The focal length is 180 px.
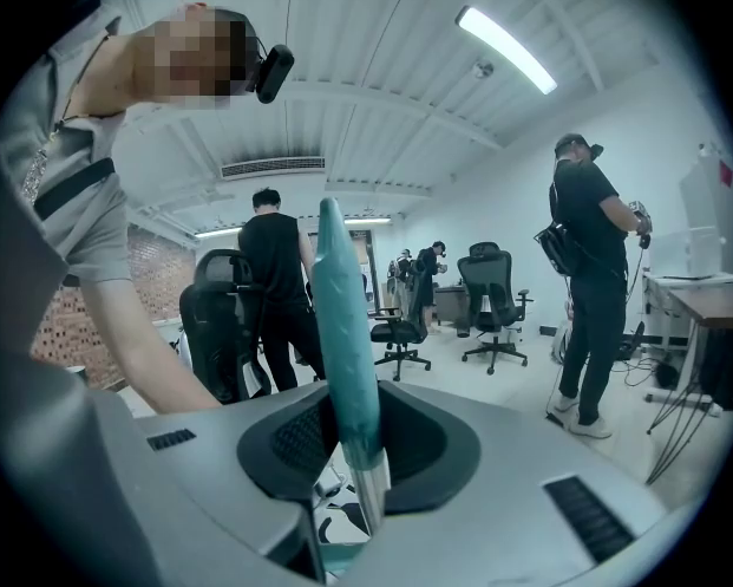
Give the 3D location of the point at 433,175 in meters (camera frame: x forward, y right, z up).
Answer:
(2.789, 1.232, 2.142)

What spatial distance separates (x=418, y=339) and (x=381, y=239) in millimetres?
3377

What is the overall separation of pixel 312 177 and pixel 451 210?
247.0cm

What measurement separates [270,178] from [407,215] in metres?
3.304

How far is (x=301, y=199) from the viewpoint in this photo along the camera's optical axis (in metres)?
3.131

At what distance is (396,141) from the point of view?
1.964 metres

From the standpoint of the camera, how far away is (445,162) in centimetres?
240.0

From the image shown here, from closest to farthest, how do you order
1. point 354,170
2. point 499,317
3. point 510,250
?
1. point 499,317
2. point 510,250
3. point 354,170

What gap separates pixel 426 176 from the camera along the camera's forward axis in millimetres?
2831

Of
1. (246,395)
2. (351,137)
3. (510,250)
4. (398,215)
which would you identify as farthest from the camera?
(398,215)

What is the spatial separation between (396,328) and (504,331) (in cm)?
127.4

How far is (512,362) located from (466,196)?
2617 mm

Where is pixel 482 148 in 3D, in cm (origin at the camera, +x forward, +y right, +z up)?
(197.0, 175.8, 218.4)

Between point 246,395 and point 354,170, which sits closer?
point 246,395

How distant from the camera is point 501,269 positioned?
4.230 ft

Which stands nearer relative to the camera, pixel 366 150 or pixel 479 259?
pixel 479 259

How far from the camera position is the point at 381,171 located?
2.657 m

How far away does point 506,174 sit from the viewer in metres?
1.846

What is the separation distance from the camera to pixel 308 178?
2127 mm

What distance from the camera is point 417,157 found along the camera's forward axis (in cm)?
230.3

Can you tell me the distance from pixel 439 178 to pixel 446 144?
95.4cm

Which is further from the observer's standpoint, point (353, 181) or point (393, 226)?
point (393, 226)

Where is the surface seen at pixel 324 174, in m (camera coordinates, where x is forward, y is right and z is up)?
(2.081, -0.560, 1.593)
